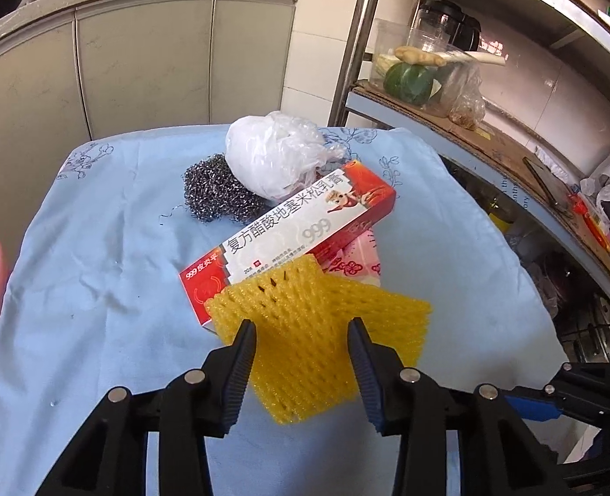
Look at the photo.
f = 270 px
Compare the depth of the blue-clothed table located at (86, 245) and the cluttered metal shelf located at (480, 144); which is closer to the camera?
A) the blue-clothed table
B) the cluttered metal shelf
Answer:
A) the blue-clothed table
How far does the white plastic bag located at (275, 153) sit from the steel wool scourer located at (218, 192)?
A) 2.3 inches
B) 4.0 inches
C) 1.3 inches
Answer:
A) 2.3 inches
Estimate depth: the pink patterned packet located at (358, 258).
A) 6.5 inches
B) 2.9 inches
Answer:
A) 6.5 inches
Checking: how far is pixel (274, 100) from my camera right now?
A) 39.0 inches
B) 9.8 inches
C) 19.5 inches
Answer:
A) 39.0 inches
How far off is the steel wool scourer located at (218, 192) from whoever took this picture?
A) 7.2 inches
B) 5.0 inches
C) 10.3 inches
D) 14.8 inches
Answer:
A) 7.2 inches
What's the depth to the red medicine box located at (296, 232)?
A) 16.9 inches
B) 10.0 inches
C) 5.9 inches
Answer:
C) 5.9 inches
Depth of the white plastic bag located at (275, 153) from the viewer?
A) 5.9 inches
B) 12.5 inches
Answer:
A) 5.9 inches
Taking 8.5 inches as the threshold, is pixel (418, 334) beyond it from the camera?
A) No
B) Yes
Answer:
A) No
